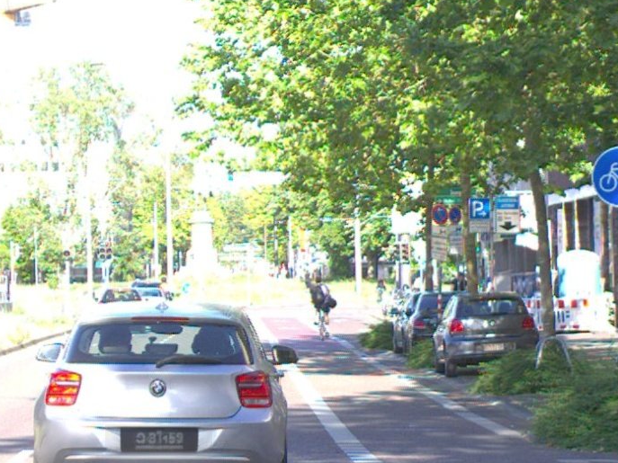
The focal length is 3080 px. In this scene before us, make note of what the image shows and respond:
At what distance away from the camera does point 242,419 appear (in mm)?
20242

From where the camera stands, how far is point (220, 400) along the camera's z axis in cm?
2023

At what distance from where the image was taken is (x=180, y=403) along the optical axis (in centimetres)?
2022

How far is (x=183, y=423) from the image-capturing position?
2012 cm
